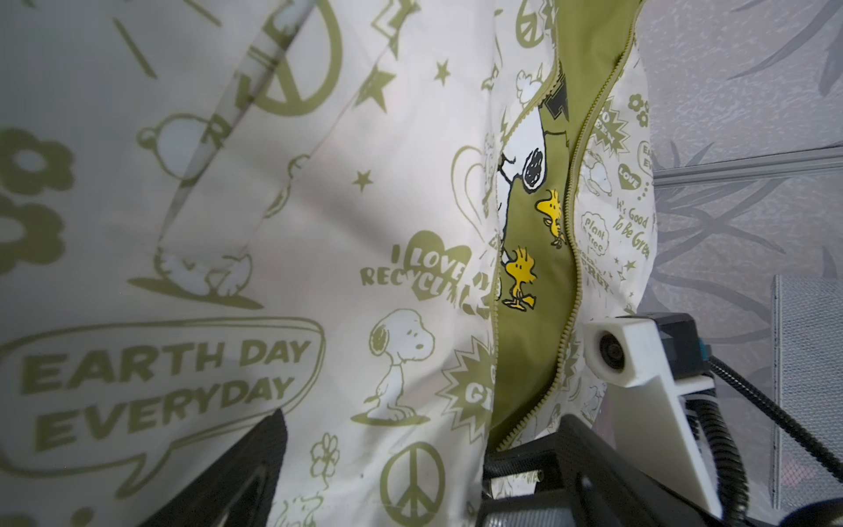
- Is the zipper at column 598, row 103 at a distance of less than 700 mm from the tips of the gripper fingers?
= Yes.
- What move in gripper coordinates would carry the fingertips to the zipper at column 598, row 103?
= Right: 192 mm, up: 89 mm and forward: 282 mm.
